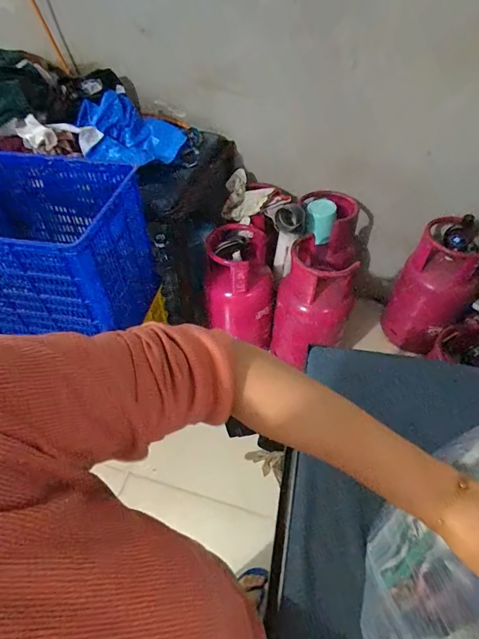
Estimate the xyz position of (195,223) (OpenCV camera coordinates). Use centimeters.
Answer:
(-19.0, -40.9, 163.4)

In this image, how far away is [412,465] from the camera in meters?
0.31

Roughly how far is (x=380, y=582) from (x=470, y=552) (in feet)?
1.22

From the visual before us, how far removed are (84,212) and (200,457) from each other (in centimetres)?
103.1

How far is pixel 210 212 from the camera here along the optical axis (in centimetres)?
165.8

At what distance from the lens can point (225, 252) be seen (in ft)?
4.99

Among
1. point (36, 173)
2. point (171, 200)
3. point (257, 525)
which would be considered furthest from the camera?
point (171, 200)

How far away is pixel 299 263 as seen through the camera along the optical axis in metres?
1.52

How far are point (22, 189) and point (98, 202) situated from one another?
237 mm

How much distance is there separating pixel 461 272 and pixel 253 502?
126.8 cm

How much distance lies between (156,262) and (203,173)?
1.402 feet

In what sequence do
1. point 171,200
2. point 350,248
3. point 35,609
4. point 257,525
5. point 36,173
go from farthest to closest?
point 350,248 > point 171,200 > point 257,525 > point 36,173 > point 35,609

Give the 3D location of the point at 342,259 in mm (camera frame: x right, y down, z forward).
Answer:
(482, -283, 1792)

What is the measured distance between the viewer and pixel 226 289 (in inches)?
60.09

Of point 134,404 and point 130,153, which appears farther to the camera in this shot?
point 130,153

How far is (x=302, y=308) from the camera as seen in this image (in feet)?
4.96

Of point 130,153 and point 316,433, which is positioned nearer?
point 316,433

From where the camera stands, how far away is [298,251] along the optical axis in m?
1.49

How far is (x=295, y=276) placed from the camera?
5.048 ft

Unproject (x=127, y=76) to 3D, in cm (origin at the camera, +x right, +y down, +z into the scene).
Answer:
(-42.6, -91.9, 145.2)

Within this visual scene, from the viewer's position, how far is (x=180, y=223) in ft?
5.01

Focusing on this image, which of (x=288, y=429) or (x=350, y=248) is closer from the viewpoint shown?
(x=288, y=429)

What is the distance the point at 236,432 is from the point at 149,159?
3.430 feet
